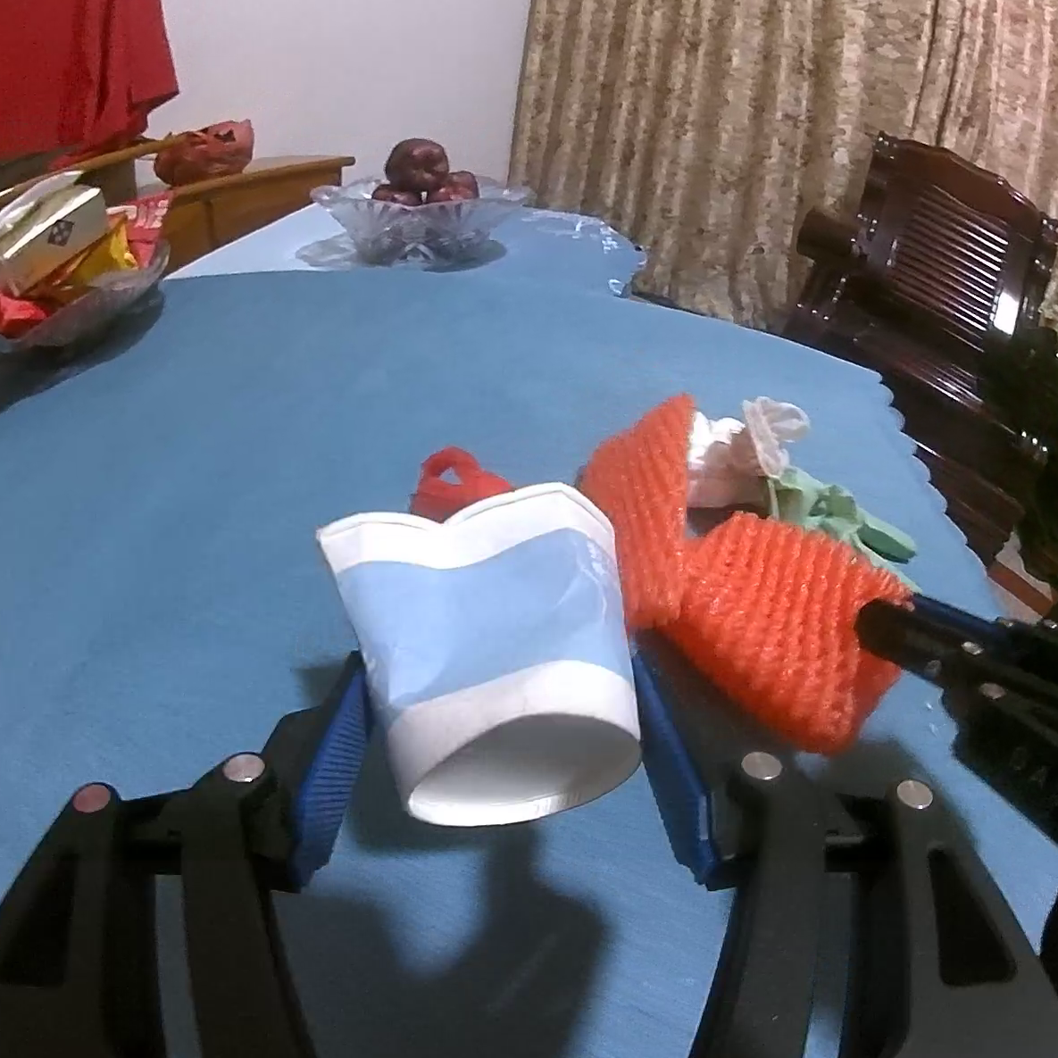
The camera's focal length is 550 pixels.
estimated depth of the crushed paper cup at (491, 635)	10.7 cm
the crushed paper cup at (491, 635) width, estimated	5.4 cm
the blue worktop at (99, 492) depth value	26.1 cm
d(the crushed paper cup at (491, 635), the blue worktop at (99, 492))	28.5 cm
